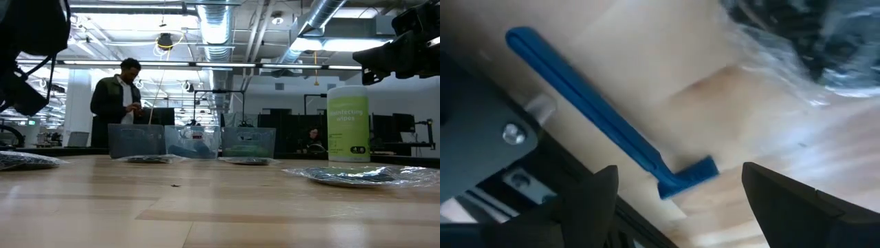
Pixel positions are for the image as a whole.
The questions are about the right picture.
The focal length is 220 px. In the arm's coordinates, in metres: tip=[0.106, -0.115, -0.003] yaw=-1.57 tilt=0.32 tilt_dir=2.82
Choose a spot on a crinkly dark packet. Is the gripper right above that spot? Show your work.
Crinkly dark packet: at (797, 41)
Where the gripper would land: (683, 137)
Offset right in the image ≈ 0.040 m
Offset up in the image ≈ 0.056 m
Image right, in the arm's axes = (cos(yaw), sin(yaw)) = (cos(-1.57), sin(-1.57)) = (0.001, -1.000)
Image up, in the arm's axes = (-sin(yaw), cos(yaw)) = (1.000, 0.001)
Move = offset right * image right + offset up * image up = 0.040 * (0.001, -1.000) + 0.056 * (1.000, 0.001) = (0.056, -0.040) m
Target = tip + move = (0.106, -0.115) + (0.056, -0.040) = (0.162, -0.155) m
Distance to move = sqrt(0.056^2 + (-0.040)^2) = 0.069 m
Lined up (within 0.02 m)? 0.069 >= 0.02, so no
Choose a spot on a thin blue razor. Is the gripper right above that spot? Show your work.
Thin blue razor: at (602, 124)
Where the gripper would land: (683, 137)
Offset right in the image ≈ -0.040 m
Offset up in the image ≈ 0.016 m
Image right, in the arm's axes = (cos(yaw), sin(yaw)) = (cos(-1.57), sin(-1.57)) = (0.001, -1.000)
Image up, in the arm's axes = (-sin(yaw), cos(yaw)) = (1.000, 0.001)
Move = offset right * image right + offset up * image up = -0.040 * (0.001, -1.000) + 0.016 * (1.000, 0.001) = (0.016, 0.040) m
Target = tip + move = (0.106, -0.115) + (0.016, 0.040) = (0.122, -0.075) m
Distance to move = sqrt(0.016^2 + 0.040^2) = 0.043 m
Lined up (within 0.02 m)? 0.043 >= 0.02, so no
